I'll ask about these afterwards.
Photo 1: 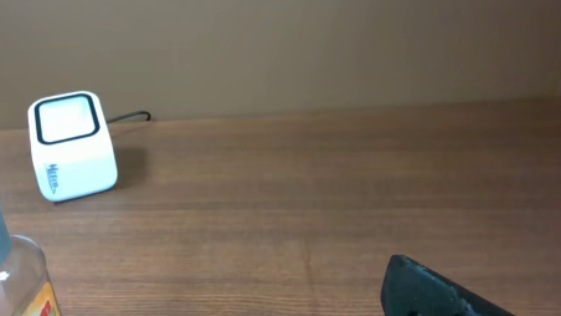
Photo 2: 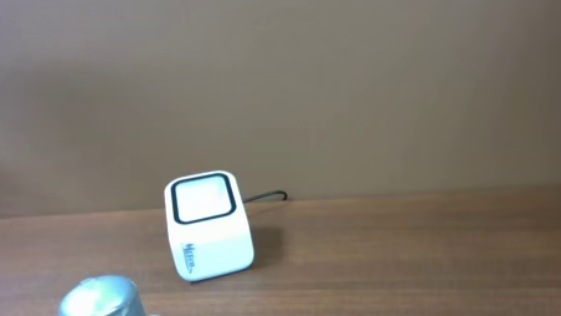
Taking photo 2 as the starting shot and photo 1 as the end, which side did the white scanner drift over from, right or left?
right
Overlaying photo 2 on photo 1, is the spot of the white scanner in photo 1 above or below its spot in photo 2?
above
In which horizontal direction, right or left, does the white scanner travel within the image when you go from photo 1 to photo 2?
right
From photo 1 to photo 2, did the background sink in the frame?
yes
